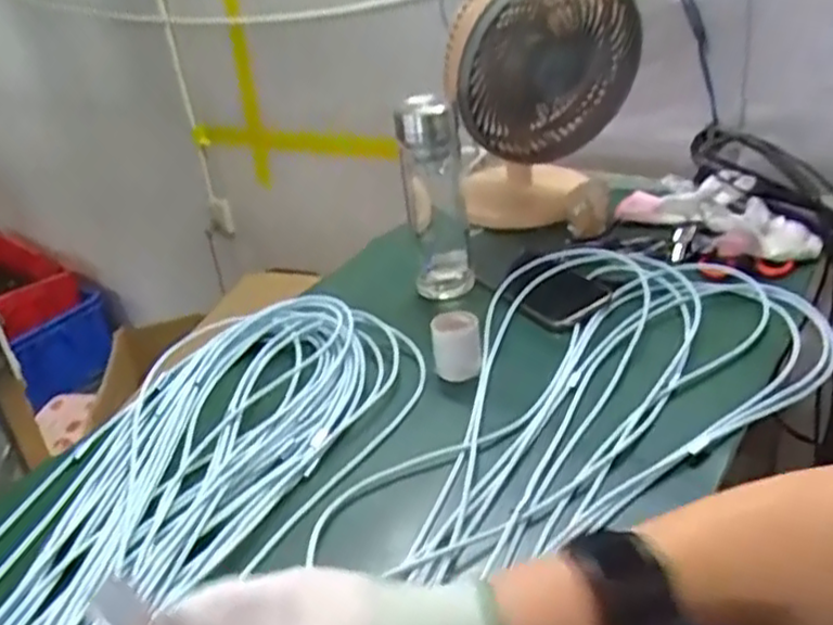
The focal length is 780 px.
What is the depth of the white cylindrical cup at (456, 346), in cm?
71.3
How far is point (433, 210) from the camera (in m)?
0.801
